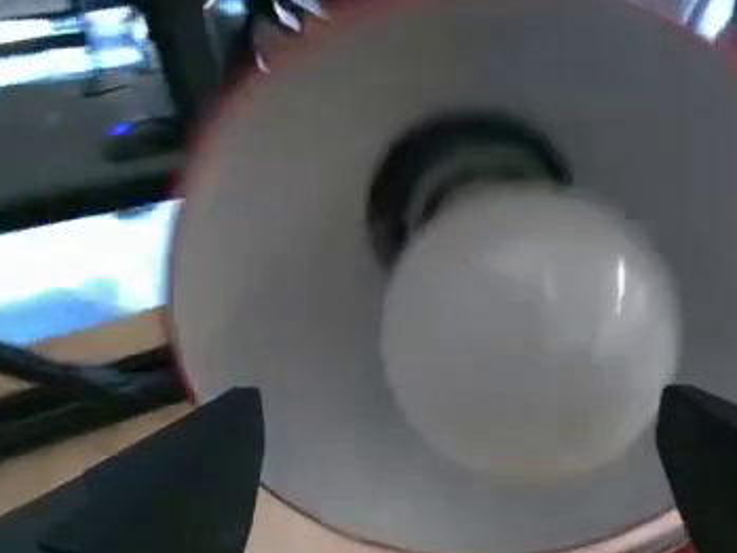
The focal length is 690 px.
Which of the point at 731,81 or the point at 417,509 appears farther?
the point at 417,509

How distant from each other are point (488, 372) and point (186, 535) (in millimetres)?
69

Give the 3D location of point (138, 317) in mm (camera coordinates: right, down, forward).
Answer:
(-258, 47, 780)

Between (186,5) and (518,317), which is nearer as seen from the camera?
(518,317)

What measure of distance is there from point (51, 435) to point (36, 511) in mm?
622

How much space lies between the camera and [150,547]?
71mm

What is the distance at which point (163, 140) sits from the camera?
36.48 inches

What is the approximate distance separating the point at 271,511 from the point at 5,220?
1.895 feet

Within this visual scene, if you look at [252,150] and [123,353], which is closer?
[252,150]

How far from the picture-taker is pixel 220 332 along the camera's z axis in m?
0.153

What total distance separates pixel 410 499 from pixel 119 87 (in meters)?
1.164

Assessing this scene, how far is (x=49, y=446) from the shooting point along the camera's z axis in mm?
618

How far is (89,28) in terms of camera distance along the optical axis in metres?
2.608

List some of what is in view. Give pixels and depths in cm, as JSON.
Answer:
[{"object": "white lightbulb", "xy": [526, 347], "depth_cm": 12.8}]

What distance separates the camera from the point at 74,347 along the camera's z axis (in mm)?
736

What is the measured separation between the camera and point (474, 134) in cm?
14.5

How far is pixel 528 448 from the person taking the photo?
0.435ft

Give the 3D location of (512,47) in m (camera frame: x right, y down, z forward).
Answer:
(0.028, -0.044, 0.133)
